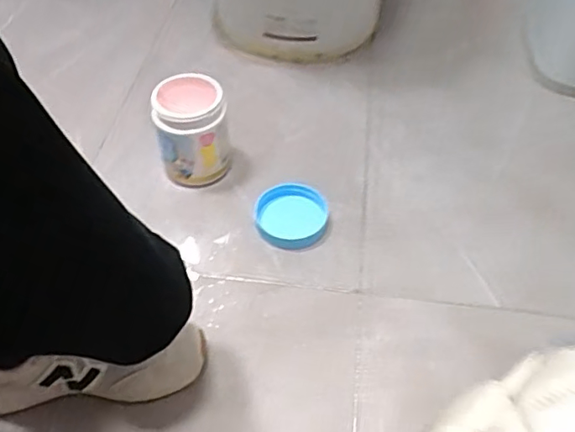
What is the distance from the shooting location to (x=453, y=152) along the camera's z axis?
777 mm

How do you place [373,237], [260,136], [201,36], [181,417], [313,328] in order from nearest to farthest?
[181,417]
[313,328]
[373,237]
[260,136]
[201,36]

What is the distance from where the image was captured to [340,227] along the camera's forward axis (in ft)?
2.38

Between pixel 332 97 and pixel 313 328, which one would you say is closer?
pixel 313 328

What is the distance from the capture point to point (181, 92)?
0.71 meters

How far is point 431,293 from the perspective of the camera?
0.65m

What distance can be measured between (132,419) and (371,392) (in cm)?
25.0

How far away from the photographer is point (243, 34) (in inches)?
35.94

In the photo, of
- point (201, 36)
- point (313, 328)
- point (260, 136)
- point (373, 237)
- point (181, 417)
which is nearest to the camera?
point (181, 417)

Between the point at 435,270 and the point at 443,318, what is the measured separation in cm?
6.7

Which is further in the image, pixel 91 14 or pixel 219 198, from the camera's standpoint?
pixel 91 14

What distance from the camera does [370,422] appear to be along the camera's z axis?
0.56 metres

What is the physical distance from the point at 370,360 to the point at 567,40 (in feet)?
1.98

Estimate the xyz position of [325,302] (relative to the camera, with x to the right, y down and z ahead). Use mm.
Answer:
(45, 103, 651)

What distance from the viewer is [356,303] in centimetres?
64.7

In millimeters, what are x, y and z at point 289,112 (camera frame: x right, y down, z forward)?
(3, -165, 866)

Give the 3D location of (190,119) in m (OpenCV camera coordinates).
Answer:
(-0.120, -0.119, 0.678)

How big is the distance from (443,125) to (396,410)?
42.7 cm

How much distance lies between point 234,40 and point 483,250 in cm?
53.4

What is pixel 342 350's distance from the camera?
61.3 cm

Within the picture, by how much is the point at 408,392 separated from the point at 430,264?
17.0 cm

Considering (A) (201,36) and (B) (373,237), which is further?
(A) (201,36)

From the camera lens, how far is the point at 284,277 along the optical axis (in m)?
0.67
